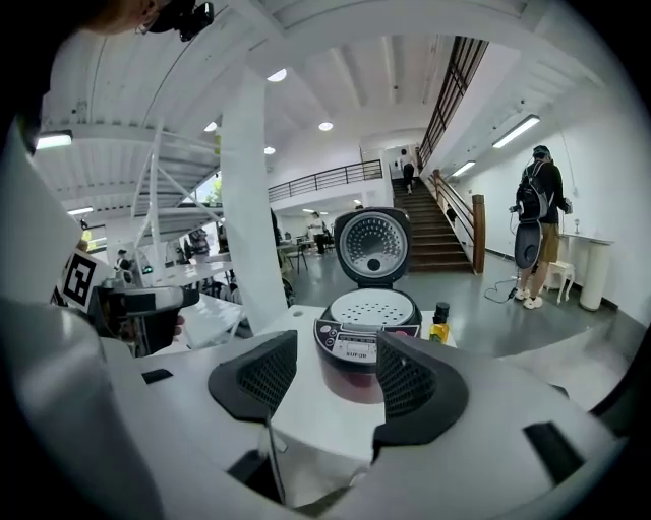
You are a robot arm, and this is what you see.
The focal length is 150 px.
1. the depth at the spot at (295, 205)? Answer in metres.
6.536
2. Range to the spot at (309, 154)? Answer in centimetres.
577.6
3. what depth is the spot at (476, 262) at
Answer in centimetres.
198.4
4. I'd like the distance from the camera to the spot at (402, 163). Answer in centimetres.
520.8
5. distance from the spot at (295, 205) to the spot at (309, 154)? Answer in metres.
2.303
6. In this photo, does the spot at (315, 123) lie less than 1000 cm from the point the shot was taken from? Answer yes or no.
Yes
